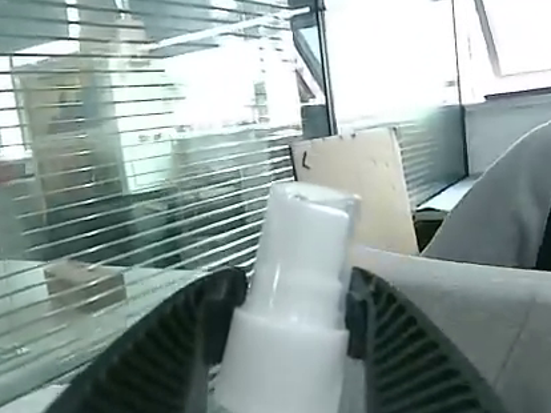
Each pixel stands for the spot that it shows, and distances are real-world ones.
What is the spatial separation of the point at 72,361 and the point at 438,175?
156.3cm

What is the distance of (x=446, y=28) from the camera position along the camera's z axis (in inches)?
90.36

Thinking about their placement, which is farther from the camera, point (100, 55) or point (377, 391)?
point (100, 55)

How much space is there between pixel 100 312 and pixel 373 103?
109.2cm

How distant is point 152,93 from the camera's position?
105.9 centimetres

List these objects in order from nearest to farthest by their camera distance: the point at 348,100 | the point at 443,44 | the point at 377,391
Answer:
the point at 377,391 → the point at 348,100 → the point at 443,44

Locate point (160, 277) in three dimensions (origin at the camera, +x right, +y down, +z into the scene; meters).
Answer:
(-0.197, 0.122, 1.039)

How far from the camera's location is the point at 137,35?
1.040 m

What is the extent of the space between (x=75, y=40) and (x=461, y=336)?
0.754 meters

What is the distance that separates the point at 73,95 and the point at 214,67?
0.340 m

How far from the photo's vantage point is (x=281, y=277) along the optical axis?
0.403ft

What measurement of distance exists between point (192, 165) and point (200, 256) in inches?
6.66

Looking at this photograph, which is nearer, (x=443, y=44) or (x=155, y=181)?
(x=155, y=181)

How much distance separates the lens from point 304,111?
4.723 ft

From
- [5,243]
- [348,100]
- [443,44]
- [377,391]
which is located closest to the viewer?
[377,391]

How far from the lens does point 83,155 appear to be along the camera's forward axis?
0.936 metres

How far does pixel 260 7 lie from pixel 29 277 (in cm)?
78.2

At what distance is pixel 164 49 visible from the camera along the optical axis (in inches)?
42.94

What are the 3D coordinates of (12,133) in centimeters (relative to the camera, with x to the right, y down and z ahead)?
(-35.9, -9.9, 84.2)

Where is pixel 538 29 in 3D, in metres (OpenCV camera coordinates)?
(1.060, -0.712, 2.375)

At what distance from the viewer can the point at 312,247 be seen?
0.124 m

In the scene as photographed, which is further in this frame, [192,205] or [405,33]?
[405,33]

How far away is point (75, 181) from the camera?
920 millimetres
